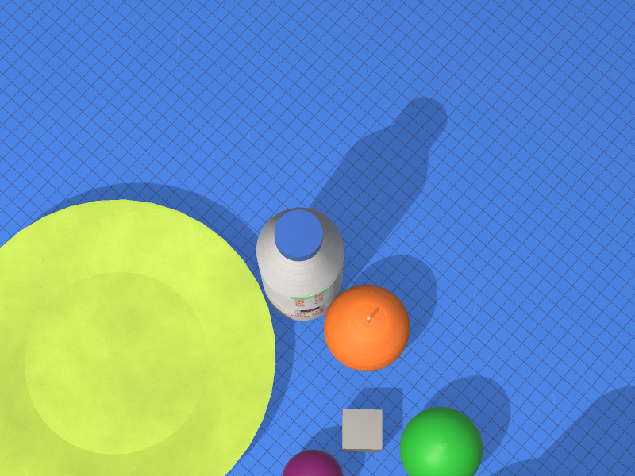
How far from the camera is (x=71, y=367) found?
3.167 feet

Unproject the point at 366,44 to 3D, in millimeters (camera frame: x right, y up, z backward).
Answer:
(37, 146, -1025)

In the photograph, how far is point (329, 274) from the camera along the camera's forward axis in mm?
872

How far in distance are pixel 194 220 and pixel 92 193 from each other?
86 millimetres

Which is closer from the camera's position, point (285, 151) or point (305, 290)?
point (305, 290)

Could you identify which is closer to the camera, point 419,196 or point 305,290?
point 305,290

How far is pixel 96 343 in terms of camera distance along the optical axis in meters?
0.969

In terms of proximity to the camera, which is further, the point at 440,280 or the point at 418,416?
the point at 440,280

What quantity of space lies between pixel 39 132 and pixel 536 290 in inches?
15.16

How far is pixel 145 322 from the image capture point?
3.191ft

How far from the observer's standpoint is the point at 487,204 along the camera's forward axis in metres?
0.995

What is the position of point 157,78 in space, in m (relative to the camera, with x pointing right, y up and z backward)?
(-0.120, 0.120, -1.020)

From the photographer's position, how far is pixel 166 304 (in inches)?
38.40

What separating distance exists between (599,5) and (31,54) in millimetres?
432

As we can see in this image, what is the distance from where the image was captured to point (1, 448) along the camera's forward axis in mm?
938

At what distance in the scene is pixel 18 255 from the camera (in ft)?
3.176

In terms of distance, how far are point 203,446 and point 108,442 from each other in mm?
69
